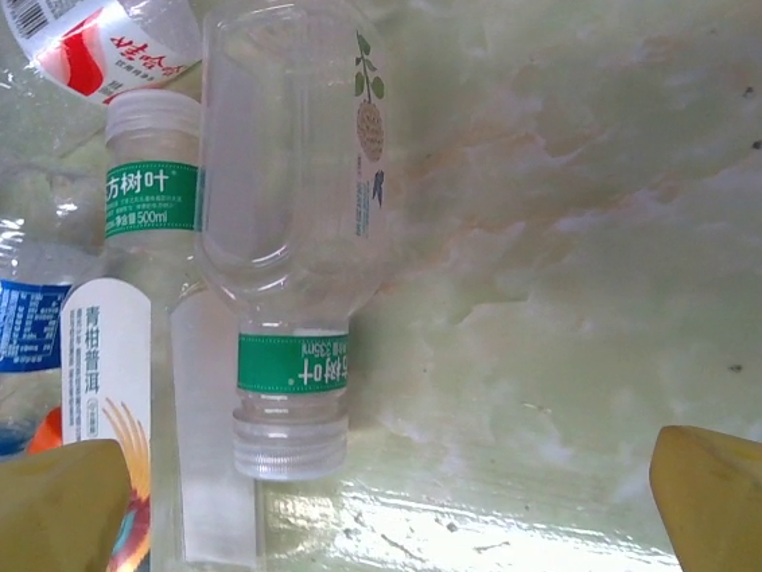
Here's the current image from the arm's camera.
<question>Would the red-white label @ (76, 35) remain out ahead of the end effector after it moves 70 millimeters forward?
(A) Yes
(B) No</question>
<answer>(A)</answer>
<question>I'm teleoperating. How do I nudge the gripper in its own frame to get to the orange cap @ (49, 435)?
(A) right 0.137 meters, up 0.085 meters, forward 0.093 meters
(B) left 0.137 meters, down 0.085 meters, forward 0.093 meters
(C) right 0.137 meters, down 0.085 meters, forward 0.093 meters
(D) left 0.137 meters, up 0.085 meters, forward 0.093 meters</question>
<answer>(B)</answer>
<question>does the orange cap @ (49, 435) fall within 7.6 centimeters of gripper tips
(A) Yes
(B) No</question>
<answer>(B)</answer>
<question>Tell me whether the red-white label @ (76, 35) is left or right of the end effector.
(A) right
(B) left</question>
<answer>(B)</answer>
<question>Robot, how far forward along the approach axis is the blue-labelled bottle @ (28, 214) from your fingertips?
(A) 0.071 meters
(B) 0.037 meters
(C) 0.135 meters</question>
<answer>(C)</answer>
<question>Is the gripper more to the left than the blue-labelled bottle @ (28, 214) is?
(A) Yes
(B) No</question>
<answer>(B)</answer>
